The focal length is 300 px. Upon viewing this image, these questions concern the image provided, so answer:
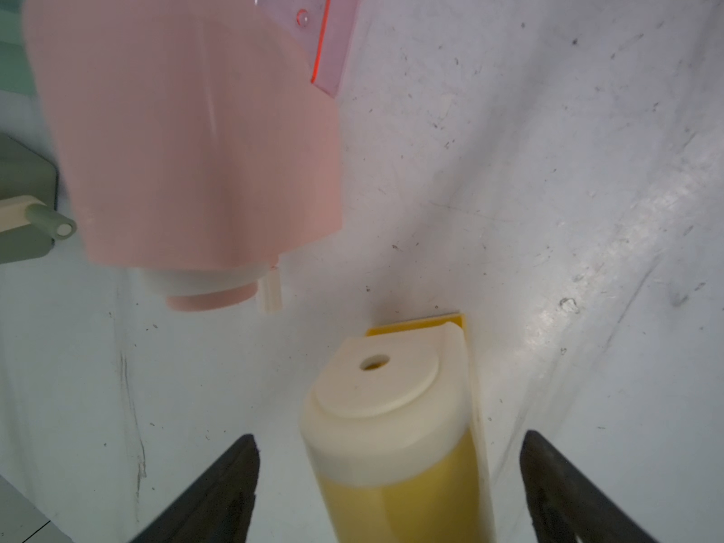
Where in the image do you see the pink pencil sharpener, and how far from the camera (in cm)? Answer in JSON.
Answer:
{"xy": [190, 141], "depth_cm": 6.6}

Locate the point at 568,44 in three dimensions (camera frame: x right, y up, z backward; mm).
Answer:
(73, 75, -104)

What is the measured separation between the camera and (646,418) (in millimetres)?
125

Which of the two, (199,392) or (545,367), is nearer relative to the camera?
(545,367)

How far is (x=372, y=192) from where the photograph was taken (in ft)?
0.44

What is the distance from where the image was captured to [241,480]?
0.09 metres

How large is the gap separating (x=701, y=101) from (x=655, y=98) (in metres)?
0.01

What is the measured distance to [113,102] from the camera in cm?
6.8

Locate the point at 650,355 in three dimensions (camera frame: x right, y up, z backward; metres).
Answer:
(0.119, -0.033, -0.119)

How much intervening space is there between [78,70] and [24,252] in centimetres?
17.3

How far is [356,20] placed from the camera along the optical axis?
120 millimetres

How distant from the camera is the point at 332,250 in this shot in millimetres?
145

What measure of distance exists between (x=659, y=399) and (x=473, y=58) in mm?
151

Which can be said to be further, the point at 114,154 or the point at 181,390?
the point at 181,390

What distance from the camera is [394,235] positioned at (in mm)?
136

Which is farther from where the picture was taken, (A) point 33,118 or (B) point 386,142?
(A) point 33,118

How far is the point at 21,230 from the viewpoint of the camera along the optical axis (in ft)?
0.56

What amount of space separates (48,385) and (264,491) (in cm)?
17.5
